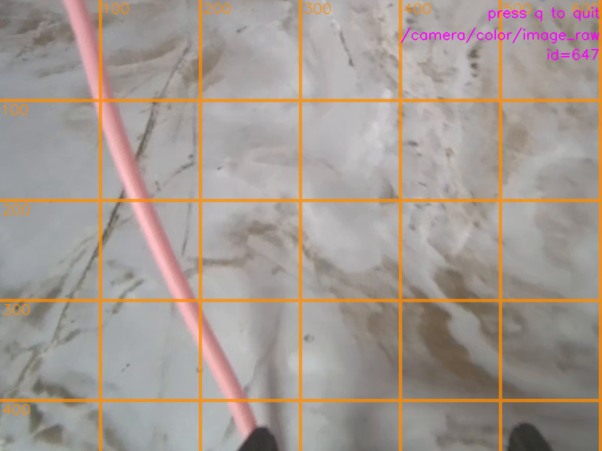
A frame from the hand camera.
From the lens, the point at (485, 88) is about 12.8 centimetres away.
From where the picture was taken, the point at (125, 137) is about 16.7 centimetres away.
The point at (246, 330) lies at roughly 13.6 centimetres from the camera.
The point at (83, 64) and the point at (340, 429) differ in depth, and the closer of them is the point at (340, 429).
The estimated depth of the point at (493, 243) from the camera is 11.7 centimetres.
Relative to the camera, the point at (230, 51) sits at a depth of 16.3 centimetres.
